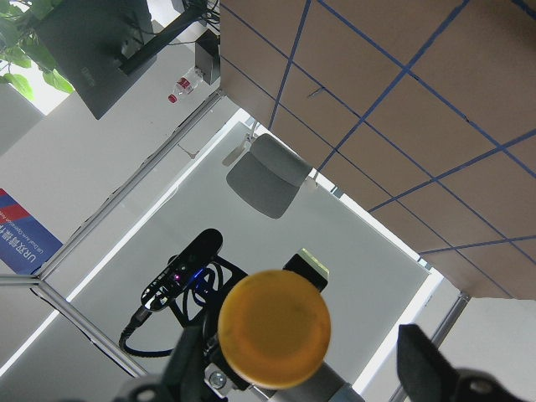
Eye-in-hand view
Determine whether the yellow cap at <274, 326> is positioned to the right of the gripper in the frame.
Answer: No.
